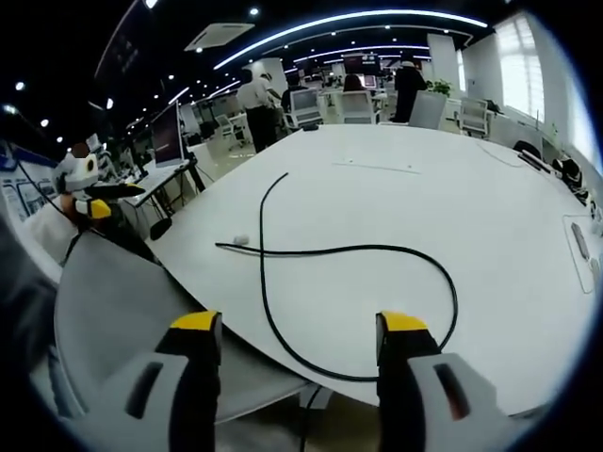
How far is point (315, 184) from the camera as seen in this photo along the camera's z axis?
1.829 feet

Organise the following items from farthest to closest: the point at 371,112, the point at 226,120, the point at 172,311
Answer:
the point at 226,120 → the point at 371,112 → the point at 172,311

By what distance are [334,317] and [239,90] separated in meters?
2.948

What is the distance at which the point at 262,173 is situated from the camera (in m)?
0.711

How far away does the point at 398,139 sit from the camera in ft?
2.441

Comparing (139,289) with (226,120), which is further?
(226,120)

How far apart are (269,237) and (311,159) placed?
0.419 m

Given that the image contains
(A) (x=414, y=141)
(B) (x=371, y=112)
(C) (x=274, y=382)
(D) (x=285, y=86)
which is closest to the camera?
(C) (x=274, y=382)

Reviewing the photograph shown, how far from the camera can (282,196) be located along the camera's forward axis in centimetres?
54.4

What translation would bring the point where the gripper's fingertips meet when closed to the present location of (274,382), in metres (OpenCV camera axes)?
(-0.038, 0.136, 0.067)

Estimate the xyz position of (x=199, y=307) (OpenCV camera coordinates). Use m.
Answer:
(-0.201, 0.158, 0.330)

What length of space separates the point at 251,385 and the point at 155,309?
19.9 cm

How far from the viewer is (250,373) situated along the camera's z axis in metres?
0.207

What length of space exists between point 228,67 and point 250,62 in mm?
709

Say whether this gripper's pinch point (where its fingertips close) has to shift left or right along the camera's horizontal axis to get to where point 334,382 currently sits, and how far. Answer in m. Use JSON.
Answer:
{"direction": "right", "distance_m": 0.036}

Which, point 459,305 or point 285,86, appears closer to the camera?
point 459,305

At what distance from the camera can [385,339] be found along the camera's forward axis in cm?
6.8

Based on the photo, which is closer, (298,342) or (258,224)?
(298,342)

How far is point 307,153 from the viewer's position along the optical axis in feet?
2.531

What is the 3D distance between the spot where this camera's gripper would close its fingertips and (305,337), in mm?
144

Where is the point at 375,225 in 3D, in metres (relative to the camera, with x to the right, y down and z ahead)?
(0.147, -0.003, 0.377)

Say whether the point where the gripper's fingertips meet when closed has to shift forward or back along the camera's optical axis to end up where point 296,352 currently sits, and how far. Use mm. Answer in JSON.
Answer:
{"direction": "forward", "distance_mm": 100}

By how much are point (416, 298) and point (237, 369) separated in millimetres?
273

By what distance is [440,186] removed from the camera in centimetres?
42.5

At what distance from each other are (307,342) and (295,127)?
2.848 metres

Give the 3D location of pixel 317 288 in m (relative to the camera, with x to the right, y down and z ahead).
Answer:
(0.025, 0.096, 0.299)

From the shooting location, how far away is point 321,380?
188mm
